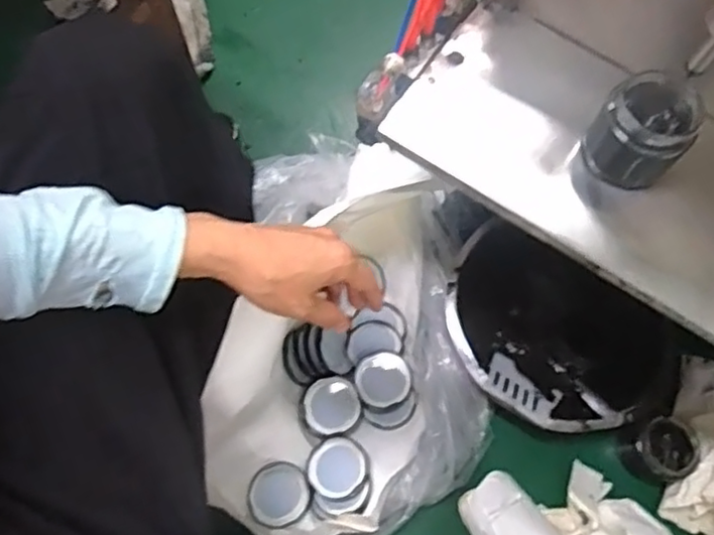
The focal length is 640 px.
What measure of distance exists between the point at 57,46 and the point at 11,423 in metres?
0.252

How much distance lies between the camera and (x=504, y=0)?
0.556m

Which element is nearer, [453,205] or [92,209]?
[92,209]

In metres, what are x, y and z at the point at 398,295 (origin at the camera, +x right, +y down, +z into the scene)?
(0.050, 0.034, 0.768)

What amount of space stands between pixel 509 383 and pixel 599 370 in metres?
0.122

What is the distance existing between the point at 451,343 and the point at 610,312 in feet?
0.654

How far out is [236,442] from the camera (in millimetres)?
667

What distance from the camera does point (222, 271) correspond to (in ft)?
1.276

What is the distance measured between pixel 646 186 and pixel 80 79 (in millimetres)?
413

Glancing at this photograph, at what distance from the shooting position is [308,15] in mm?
949

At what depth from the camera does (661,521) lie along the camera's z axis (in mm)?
666

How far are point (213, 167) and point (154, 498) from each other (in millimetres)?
241

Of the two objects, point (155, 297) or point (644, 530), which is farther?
point (644, 530)

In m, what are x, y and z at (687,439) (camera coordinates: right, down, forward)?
(0.371, 0.194, 0.726)

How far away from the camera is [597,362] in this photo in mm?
746

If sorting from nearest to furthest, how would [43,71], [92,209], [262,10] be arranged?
[92,209] → [43,71] → [262,10]

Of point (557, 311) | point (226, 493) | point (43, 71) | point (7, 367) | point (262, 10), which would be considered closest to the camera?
point (43, 71)

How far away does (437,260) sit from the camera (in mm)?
747

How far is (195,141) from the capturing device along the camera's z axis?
41.7 centimetres

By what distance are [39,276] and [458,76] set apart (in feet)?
1.183

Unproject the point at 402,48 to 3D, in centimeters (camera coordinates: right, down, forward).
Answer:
(3.7, -17.4, 51.1)

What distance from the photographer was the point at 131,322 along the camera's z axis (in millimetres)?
471
